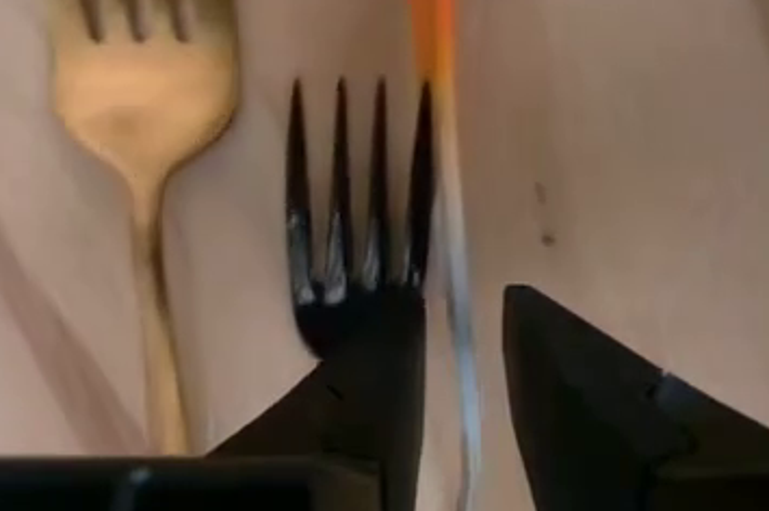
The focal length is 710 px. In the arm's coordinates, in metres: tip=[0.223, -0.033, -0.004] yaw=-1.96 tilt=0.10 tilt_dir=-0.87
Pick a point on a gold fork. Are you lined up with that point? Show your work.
Gold fork: at (139, 1)
Going straight down, the gripper lands at: (471, 292)
Offset right in the image ≈ -0.049 m
Offset up in the image ≈ 0.046 m
Image right, in the arm's axes = (cos(yaw), sin(yaw)) = (cos(-1.96), sin(-1.96)) = (-0.379, -0.925)
Image up, in the arm's axes = (-sin(yaw), cos(yaw)) = (0.925, -0.379)
Move = offset right × image right + offset up × image up = -0.049 × (-0.379, -0.925) + 0.046 × (0.925, -0.379) = (0.061, 0.028) m
Target = tip + move = (0.223, -0.033) + (0.061, 0.028) = (0.284, -0.005) m
Length of the move = √(0.061² + 0.028²) = 0.067 m
Lined up (within 0.02 m)? 0.067 ≥ 0.02, so no
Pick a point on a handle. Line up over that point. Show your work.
Handle: at (167, 434)
Going straight down, the gripper lands at: (471, 292)
Offset right in the image ≈ -0.051 m
Offset up in the image ≈ -0.024 m
Image right, in the arm's axes = (cos(yaw), sin(yaw)) = (cos(-1.96), sin(-1.96)) = (-0.379, -0.925)
Image up, in the arm's axes = (-sin(yaw), cos(yaw)) = (0.925, -0.379)
Move = offset right × image right + offset up × image up = -0.051 × (-0.379, -0.925) + (-0.024) × (0.925, -0.379) = (-0.003, 0.056) m
Target = tip + move = (0.223, -0.033) + (-0.003, 0.056) = (0.220, 0.023) m
Length of the move = √((-0.003)² + 0.056²) = 0.056 m
Lined up before moving (within 0.02 m)? 0.056 ≥ 0.02, so no
